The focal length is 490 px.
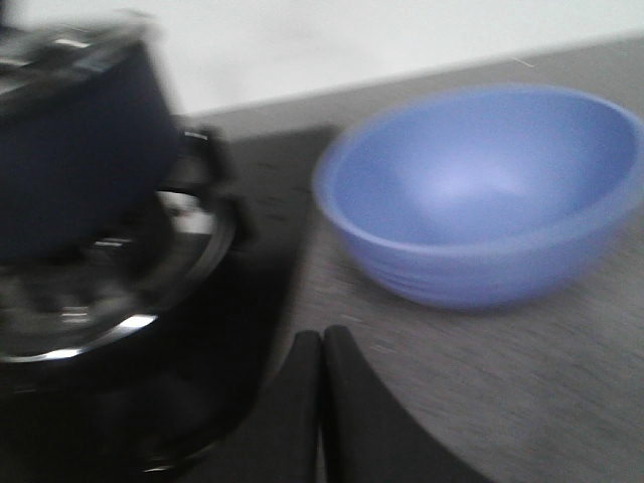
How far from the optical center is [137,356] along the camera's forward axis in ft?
0.91

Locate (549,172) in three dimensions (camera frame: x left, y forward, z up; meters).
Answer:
(-0.133, 0.295, 0.035)

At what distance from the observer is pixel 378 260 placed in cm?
21.6

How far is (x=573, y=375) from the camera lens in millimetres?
213

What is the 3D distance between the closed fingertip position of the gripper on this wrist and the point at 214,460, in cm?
5.4

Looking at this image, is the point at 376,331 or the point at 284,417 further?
the point at 376,331

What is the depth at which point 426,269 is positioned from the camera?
8.24 inches

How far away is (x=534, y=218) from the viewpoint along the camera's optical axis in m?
0.28

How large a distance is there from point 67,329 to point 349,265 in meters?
0.17

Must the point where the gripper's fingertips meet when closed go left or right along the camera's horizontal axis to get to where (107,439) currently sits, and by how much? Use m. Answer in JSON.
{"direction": "left", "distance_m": 0.106}

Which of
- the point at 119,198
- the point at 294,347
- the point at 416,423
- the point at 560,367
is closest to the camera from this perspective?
the point at 416,423

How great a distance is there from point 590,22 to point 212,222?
423 mm

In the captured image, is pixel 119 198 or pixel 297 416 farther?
pixel 119 198

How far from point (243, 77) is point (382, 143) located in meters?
0.32

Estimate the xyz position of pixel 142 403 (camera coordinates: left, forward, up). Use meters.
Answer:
(0.093, 0.251, -0.087)

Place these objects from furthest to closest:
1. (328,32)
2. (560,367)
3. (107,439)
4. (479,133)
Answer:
(328,32) > (479,133) > (107,439) > (560,367)

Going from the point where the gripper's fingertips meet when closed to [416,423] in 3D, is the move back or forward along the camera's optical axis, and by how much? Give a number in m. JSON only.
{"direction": "back", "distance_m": 0.042}

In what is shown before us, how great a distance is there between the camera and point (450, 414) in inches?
8.36

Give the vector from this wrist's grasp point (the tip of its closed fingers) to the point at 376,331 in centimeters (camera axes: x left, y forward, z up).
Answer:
(-2.6, 14.0, -2.1)

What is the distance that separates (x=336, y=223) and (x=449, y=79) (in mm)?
320

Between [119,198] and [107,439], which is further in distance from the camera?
[119,198]

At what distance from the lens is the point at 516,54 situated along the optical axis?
0.50 metres

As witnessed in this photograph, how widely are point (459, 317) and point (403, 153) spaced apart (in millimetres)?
107

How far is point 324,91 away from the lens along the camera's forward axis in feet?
1.79

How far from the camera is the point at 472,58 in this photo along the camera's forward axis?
20.75 inches

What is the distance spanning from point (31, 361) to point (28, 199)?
104 mm

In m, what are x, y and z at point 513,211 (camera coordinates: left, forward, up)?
(-0.110, 0.291, 0.011)
